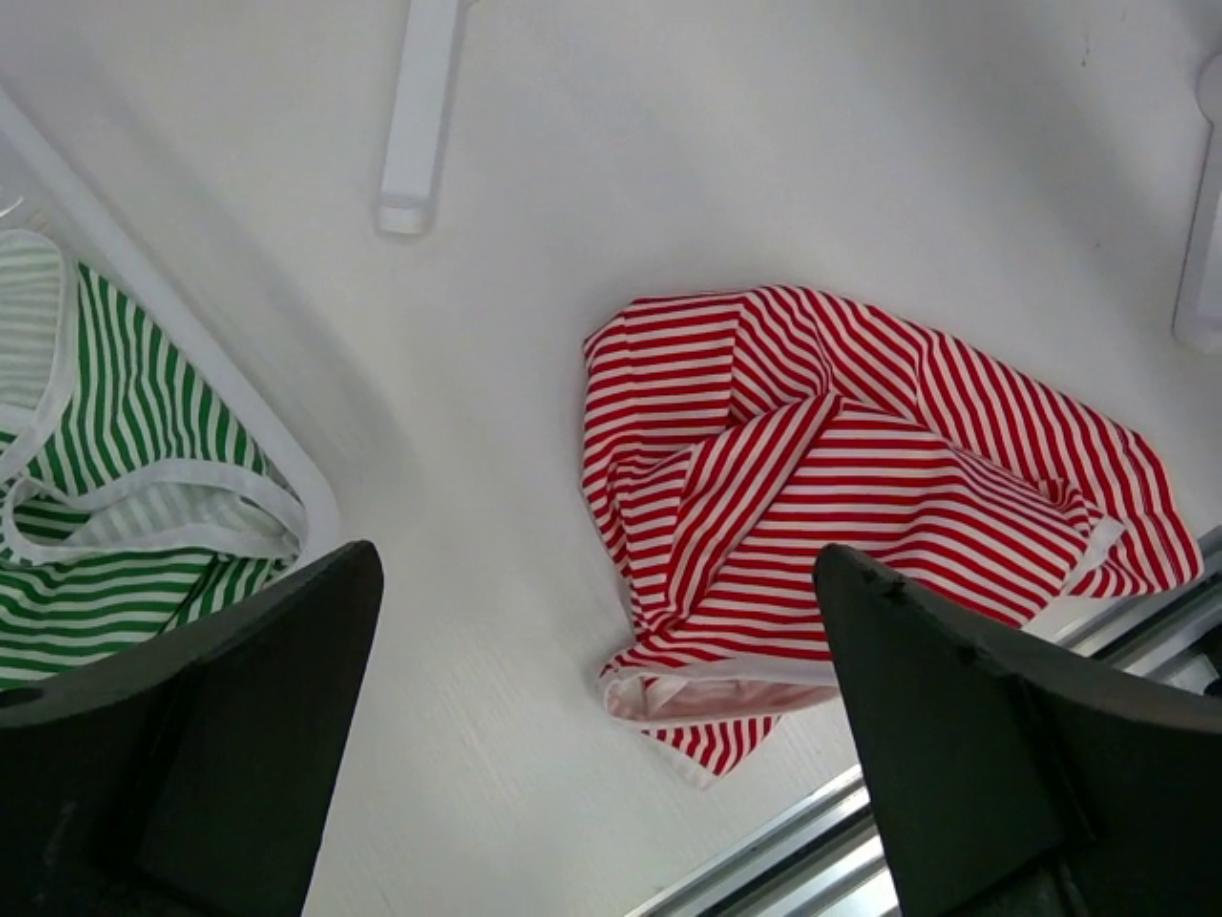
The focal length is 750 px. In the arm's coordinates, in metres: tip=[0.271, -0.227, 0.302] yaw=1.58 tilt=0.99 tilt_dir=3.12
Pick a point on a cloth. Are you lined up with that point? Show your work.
Cloth: at (770, 425)
Where the gripper would land if lowered straight down: (583, 556)
Error right in the picture ≈ 0.098 m
Error up in the picture ≈ 0.071 m
Picture right, in the arm's axes = (cos(yaw), sin(yaw)) = (cos(1.58), sin(1.58)) = (-0.009, 1.000)
Picture up, in the arm's axes = (-sin(yaw), cos(yaw)) = (-1.000, -0.009)
Move = error right · picture right + error up · picture up = 0.098 · (-0.009, 1.000) + 0.071 · (-1.000, -0.009) = (-0.072, 0.097) m
Target = tip + move = (0.271, -0.227) + (-0.072, 0.097) = (0.199, -0.130) m
Length of the move = √((-0.072)² + 0.097²) = 0.121 m
Lined up (within 0.02 m)? 0.121 ≥ 0.02, so no
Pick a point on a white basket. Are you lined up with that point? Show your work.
White basket: at (41, 186)
Where the gripper would land if lowered straight down: (583, 556)
Error right in the picture ≈ -0.259 m
Error up in the picture ≈ 0.170 m
Picture right, in the arm's axes = (cos(yaw), sin(yaw)) = (cos(1.58), sin(1.58)) = (-0.009, 1.000)
Picture up, in the arm's axes = (-sin(yaw), cos(yaw)) = (-1.000, -0.009)
Move = error right · picture right + error up · picture up = -0.259 · (-0.009, 1.000) + 0.170 · (-1.000, -0.009) = (-0.168, -0.261) m
Target = tip + move = (0.271, -0.227) + (-0.168, -0.261) = (0.103, -0.488) m
Length of the move = √((-0.168)² + (-0.261)²) = 0.310 m
Lined up (within 0.02 m)? 0.310 ≥ 0.02, so no
